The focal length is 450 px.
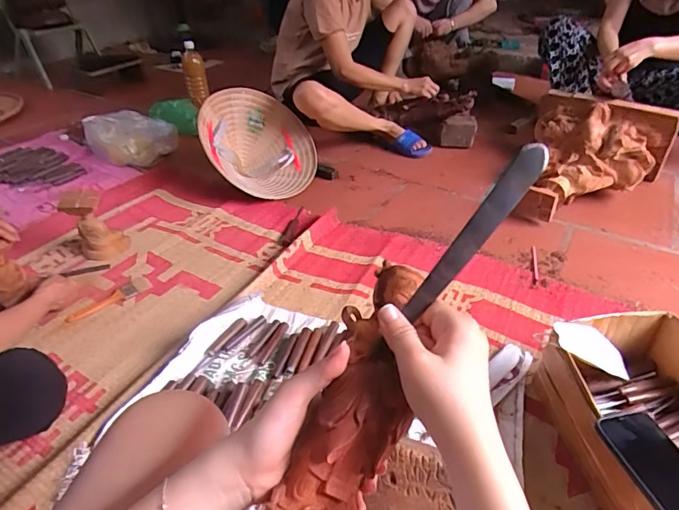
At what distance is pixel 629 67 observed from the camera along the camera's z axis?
141.4 cm

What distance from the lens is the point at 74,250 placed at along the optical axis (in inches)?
44.97

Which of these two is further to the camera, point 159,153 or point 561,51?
point 561,51

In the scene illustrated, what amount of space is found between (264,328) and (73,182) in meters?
0.849

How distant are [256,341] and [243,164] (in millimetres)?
747

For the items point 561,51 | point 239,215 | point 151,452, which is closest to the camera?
point 151,452

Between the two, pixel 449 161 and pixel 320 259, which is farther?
pixel 449 161

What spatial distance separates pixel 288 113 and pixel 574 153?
0.917 metres

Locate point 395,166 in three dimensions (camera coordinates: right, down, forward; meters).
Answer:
(0.198, -0.312, 1.592)

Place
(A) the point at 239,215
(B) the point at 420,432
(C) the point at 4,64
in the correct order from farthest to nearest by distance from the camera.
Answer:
(C) the point at 4,64 → (A) the point at 239,215 → (B) the point at 420,432

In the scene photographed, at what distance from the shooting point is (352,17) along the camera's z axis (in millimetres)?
1650

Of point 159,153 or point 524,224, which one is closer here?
point 524,224

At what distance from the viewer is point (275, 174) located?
1505 mm

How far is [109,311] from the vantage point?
989 mm

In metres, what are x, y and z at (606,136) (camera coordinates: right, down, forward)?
(0.838, -0.372, 1.418)

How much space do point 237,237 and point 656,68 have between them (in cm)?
167.2

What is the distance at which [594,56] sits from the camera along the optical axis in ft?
5.582

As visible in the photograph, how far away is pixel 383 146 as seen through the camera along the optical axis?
1.672 m

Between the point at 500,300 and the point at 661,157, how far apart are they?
0.848 m

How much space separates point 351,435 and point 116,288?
90.5 centimetres

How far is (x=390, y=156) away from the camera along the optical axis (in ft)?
5.377

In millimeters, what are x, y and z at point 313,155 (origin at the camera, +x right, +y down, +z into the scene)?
(-88, -334, 1515)

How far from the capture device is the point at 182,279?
42.36 inches
